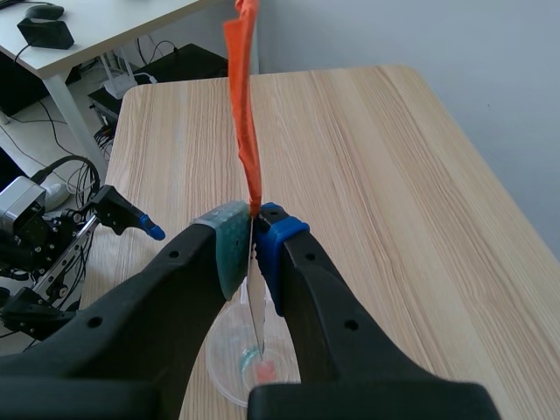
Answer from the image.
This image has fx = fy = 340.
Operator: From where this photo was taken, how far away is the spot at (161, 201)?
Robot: 50.0 centimetres.
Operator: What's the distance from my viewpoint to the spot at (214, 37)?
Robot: 128.9 centimetres.
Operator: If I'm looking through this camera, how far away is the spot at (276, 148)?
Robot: 57.0 centimetres.
